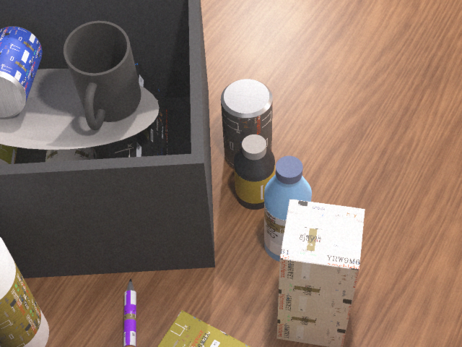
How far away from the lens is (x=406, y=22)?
1.189 m

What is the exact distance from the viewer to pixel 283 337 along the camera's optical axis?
2.876ft

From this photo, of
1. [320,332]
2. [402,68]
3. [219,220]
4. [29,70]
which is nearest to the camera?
[320,332]

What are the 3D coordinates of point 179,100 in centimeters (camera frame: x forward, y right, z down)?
(110.5, -7.6, -10.7)

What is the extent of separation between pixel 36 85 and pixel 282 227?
38.3 cm

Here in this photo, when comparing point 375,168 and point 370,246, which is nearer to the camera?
point 370,246

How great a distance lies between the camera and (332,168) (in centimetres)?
102.7

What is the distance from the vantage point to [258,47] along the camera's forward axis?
1.168 metres

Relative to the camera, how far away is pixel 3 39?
92.7cm

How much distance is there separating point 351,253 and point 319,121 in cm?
38.0

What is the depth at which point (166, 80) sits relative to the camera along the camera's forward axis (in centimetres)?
107.9

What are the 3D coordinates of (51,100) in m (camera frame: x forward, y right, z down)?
(0.968, -0.232, -0.095)

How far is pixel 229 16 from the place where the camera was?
1212mm

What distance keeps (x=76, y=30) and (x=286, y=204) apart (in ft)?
1.024

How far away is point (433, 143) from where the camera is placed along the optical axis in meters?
1.046

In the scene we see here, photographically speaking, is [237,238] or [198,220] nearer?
[198,220]

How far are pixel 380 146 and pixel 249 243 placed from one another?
0.242 metres
